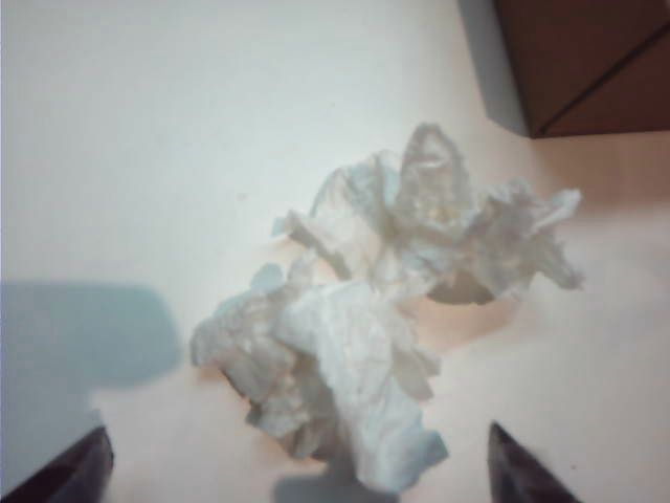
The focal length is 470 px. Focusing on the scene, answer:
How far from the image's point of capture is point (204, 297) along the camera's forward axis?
138 mm

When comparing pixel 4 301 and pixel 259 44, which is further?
pixel 259 44

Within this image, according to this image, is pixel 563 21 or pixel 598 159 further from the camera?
pixel 598 159

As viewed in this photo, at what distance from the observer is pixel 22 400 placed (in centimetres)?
12.2

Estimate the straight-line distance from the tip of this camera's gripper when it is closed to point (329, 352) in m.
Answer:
0.02

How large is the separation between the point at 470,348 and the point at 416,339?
19 mm

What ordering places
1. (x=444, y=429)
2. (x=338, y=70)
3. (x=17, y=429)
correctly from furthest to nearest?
(x=338, y=70)
(x=444, y=429)
(x=17, y=429)

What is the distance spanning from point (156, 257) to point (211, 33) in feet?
0.26

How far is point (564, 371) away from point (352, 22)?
142 mm

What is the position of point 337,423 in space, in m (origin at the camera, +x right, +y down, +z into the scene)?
(-0.001, 0.038, 0.107)

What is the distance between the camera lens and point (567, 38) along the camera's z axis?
15.2cm

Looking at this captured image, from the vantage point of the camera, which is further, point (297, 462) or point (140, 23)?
point (140, 23)

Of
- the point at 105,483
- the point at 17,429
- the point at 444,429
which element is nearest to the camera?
the point at 105,483

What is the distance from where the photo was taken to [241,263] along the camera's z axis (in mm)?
143

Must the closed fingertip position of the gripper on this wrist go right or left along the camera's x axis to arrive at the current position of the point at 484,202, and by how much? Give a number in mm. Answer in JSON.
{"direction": "right", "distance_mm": 42}

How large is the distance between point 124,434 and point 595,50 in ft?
0.56

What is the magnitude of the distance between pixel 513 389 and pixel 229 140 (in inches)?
4.74

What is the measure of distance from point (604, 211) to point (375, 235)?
91 millimetres

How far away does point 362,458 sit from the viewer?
0.11m

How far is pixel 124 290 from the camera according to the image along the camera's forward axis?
0.440ft

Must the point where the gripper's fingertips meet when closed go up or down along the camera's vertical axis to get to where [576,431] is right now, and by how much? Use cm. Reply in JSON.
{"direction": "down", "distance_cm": 1.9}

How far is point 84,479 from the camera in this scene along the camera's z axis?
84 millimetres

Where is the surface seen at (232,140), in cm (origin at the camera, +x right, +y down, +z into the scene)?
(-3.5, -3.6, 15.2)

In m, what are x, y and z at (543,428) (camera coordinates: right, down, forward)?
(0.063, 0.056, 0.151)

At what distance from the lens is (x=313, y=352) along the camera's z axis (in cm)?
10.5

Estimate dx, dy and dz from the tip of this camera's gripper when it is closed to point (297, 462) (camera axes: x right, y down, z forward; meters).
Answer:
(-0.004, 0.021, 0.038)

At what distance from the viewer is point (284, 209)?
0.15 metres
